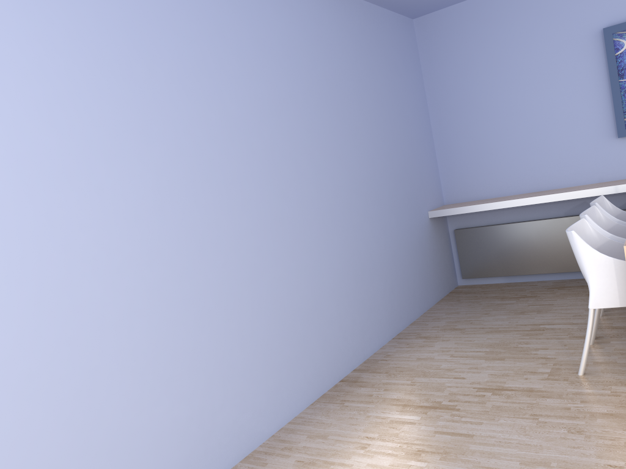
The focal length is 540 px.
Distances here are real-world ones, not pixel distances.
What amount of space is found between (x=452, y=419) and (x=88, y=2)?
2.56 metres

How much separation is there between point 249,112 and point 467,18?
2.97 m

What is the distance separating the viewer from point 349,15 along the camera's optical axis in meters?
4.21

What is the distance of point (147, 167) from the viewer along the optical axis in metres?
2.44

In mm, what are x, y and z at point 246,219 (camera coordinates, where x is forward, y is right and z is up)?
(2953, -365, 82)

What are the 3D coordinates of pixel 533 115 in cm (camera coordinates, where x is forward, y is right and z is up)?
(488, 199, 108)

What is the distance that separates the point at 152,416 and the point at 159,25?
180 centimetres

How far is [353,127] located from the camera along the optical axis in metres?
4.07

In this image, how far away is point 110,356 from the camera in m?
2.18

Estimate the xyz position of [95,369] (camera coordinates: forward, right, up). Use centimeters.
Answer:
(212, -85, -53)

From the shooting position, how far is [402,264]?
4522mm

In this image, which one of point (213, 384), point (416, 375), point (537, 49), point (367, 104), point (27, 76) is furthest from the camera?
point (537, 49)

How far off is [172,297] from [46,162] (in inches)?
31.3

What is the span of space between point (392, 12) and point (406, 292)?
254cm

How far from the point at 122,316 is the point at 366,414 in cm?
146

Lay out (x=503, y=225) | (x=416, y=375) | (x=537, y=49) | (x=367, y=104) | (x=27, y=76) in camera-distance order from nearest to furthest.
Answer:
(x=27, y=76)
(x=416, y=375)
(x=367, y=104)
(x=537, y=49)
(x=503, y=225)

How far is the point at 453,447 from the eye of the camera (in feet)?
8.09

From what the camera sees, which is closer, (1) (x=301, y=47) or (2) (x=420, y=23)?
(1) (x=301, y=47)

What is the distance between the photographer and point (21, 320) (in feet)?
6.26

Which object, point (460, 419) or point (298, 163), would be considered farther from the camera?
point (298, 163)

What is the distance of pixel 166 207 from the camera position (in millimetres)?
2505

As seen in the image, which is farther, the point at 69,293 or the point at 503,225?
the point at 503,225

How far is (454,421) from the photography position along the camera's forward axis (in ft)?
8.87
